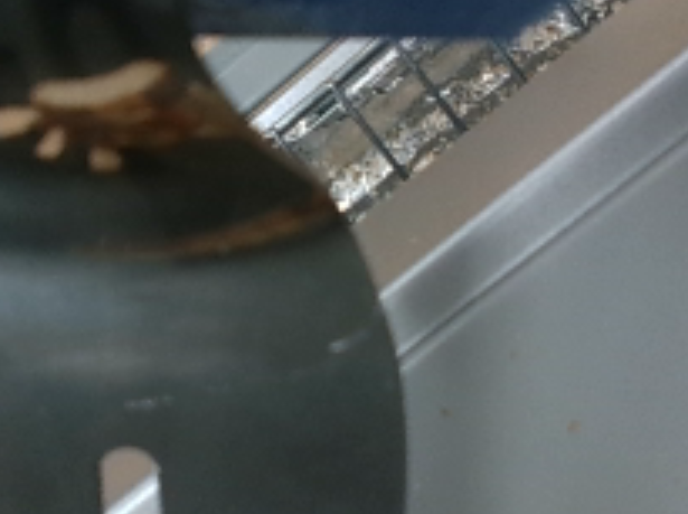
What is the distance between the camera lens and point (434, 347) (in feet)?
0.474

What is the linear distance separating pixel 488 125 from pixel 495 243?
0.024 meters

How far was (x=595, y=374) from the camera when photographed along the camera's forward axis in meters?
0.146

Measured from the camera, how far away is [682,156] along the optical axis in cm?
14.1

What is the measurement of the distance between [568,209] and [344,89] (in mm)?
162

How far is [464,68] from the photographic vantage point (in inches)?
12.11

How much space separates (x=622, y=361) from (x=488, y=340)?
1.9 cm

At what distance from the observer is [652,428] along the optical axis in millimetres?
147

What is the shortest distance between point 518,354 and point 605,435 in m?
0.017

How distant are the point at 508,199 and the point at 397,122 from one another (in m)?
0.169

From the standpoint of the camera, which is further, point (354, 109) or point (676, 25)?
point (354, 109)

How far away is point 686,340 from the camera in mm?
145

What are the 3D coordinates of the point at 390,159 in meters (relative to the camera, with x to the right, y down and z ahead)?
(0.014, -0.030, 0.313)

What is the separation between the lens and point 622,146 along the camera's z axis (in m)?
0.141

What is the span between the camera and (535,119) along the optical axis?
0.151 meters

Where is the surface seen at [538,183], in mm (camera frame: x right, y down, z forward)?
(27, -10, 142)

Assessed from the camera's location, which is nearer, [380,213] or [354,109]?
[380,213]

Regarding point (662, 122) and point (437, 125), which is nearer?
point (662, 122)

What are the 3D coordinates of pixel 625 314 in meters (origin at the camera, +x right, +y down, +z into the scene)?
(0.039, 0.008, 0.144)

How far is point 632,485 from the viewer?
0.487ft

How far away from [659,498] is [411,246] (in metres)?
0.050
